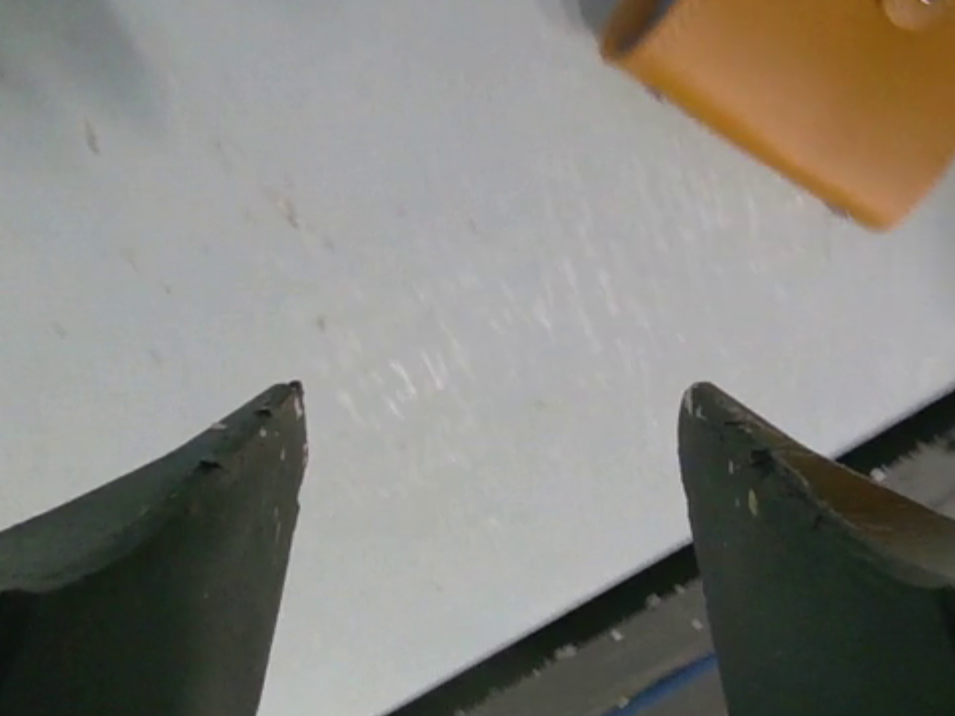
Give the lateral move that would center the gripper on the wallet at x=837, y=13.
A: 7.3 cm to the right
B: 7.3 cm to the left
A
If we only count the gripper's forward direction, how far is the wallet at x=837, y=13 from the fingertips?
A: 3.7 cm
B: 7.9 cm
B
